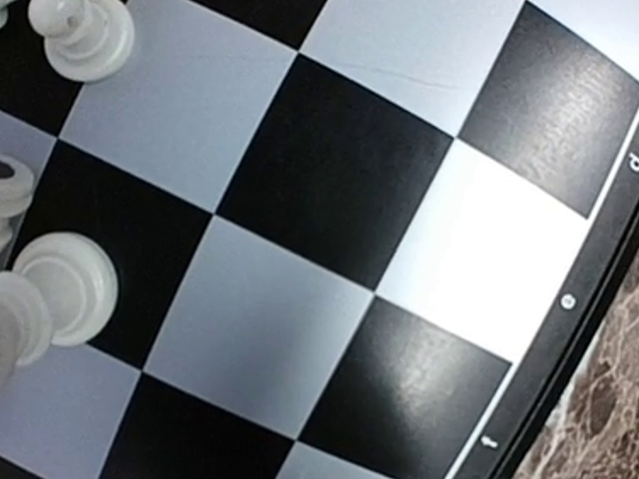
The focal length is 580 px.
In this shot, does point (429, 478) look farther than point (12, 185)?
Yes

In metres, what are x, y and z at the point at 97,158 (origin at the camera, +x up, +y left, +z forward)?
(0.014, 0.038, 0.096)

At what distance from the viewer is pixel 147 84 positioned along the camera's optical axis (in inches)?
3.77

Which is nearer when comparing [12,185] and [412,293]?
[12,185]

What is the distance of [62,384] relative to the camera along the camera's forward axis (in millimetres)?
100

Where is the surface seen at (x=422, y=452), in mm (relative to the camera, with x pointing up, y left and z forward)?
(-41, -20, 107)

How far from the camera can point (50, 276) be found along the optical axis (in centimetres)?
8.8

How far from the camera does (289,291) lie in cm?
10.2

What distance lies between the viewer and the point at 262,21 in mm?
96

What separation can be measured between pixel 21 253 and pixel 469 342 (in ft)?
0.27

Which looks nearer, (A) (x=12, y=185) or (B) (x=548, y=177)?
(A) (x=12, y=185)

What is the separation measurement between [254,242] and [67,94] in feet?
0.14

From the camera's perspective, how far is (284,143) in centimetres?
9.9

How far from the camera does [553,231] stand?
0.10 meters

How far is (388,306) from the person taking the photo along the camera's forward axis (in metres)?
0.10

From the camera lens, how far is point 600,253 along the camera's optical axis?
0.11m

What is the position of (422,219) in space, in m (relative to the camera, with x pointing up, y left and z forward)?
(0.004, -0.018, 0.103)

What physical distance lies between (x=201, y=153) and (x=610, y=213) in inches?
3.09

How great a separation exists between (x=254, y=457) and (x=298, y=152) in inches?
2.24

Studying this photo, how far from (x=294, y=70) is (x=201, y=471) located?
76 millimetres
